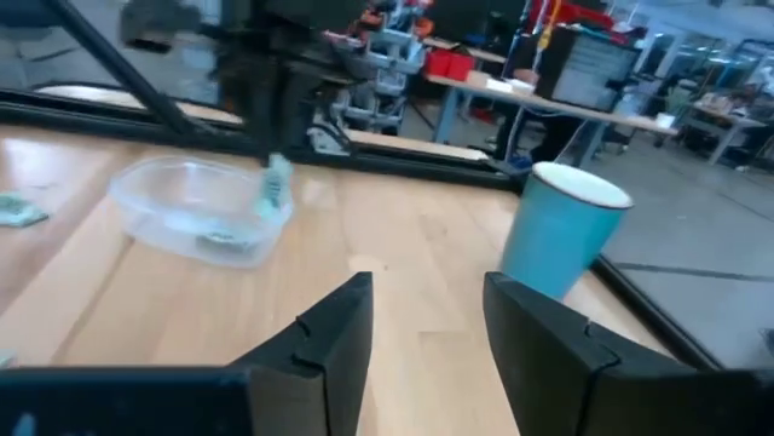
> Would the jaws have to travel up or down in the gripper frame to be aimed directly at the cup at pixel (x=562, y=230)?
Down
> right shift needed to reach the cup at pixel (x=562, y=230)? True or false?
True
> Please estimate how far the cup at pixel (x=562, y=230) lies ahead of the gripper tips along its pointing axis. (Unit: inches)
Roughly 9.3 inches
